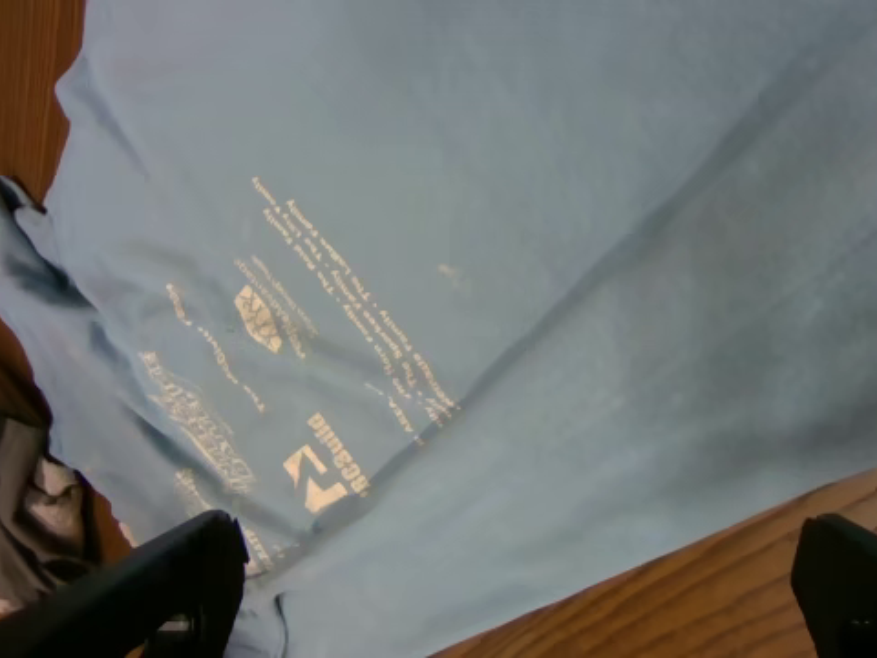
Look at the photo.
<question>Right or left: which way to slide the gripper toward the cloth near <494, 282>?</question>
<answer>left</answer>
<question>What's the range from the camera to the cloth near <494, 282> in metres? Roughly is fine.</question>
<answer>0.23</answer>
